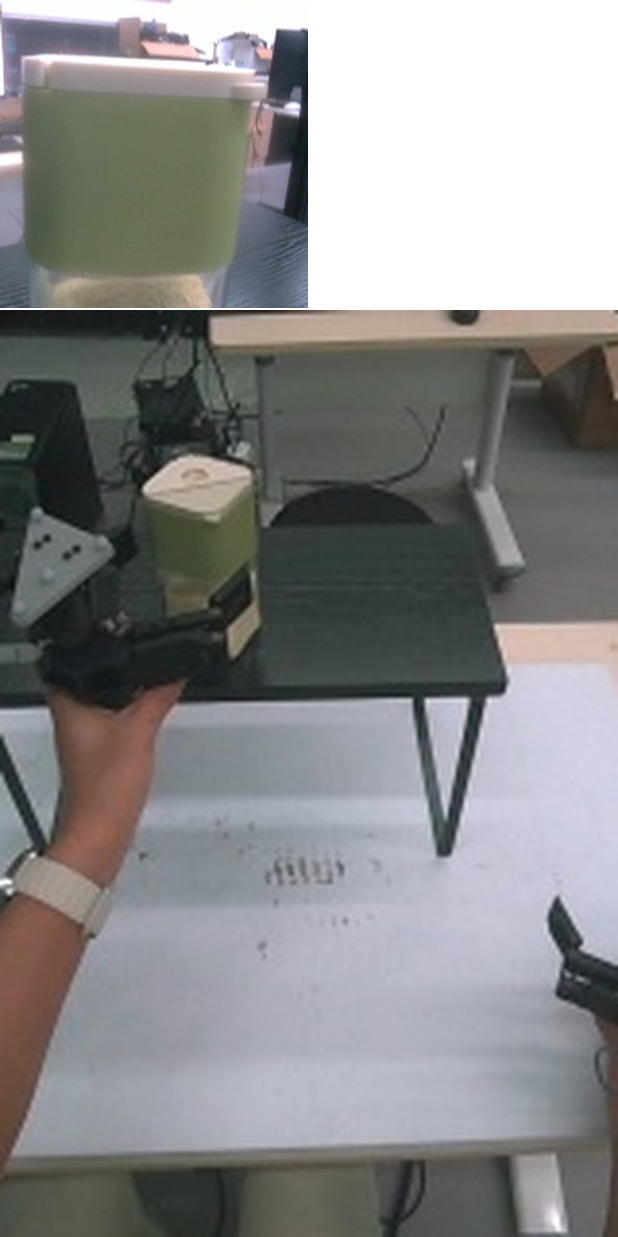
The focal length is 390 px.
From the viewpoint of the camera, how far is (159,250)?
3.86 inches

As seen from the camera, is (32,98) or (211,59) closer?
(32,98)

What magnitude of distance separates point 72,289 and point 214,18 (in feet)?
11.712

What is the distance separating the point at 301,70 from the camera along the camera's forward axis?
1.993m

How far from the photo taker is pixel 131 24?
2.762 m

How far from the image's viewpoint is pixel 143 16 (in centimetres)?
308.5

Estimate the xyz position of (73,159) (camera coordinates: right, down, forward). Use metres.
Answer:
(-0.019, 0.001, 0.089)

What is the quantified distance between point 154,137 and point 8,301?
0.521 meters

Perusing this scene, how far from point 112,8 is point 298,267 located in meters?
2.652

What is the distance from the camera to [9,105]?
218.9 centimetres

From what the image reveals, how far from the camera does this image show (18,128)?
157.6 centimetres

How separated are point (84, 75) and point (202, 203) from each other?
0.042m

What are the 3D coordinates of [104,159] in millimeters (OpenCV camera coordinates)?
(-12, 1, 89)

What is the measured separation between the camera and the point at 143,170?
91 millimetres

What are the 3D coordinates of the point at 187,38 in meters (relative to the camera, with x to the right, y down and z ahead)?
(0.261, -0.904, 3.061)

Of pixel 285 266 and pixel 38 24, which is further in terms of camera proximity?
pixel 38 24

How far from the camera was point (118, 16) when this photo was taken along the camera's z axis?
2953mm

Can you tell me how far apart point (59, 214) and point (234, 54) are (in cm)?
360.3

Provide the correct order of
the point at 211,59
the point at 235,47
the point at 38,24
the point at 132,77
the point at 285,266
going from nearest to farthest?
the point at 132,77 < the point at 285,266 < the point at 38,24 < the point at 211,59 < the point at 235,47

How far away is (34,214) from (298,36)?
2.111 metres

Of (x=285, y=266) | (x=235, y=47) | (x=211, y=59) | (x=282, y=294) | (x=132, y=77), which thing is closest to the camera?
(x=132, y=77)

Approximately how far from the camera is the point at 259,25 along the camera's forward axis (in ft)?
11.992

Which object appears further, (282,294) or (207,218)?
(282,294)
